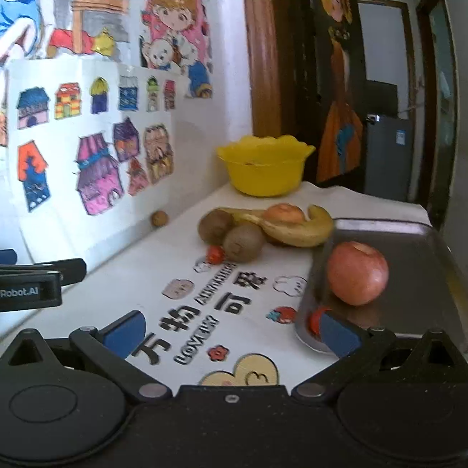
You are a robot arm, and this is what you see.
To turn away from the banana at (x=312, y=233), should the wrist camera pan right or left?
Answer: Left.
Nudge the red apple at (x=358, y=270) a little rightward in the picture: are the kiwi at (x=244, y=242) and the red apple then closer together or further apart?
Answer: Further apart.
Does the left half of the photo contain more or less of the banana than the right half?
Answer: Less.
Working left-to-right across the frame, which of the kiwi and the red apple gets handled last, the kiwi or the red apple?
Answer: The red apple.
